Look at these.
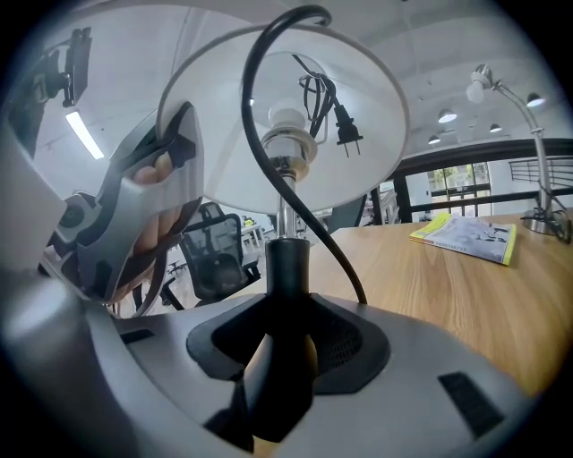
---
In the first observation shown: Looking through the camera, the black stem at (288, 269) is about 9.5 cm away.
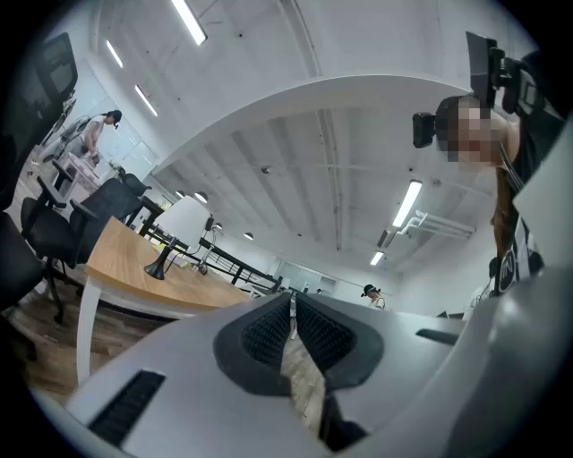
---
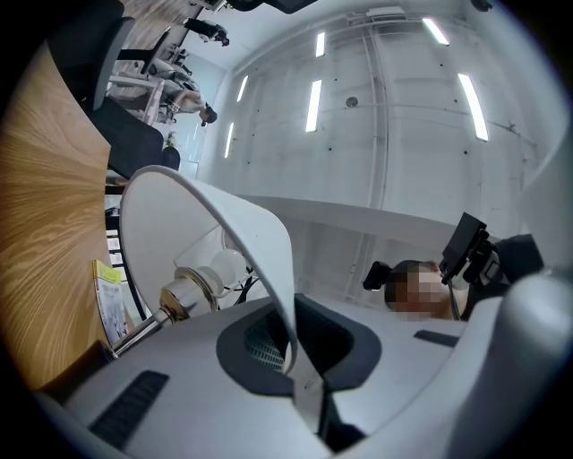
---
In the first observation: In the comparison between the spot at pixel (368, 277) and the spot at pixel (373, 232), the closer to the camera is the spot at pixel (368, 277).
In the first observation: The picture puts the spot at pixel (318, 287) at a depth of 26.0 cm.
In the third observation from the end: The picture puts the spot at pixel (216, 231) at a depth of 96.3 cm.
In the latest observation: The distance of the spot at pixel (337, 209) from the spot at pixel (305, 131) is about 175.4 cm.
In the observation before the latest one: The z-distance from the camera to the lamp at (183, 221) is 46.0 cm.
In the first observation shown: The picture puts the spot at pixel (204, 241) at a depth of 92.6 cm.
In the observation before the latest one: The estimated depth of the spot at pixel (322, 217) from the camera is 431.8 cm.
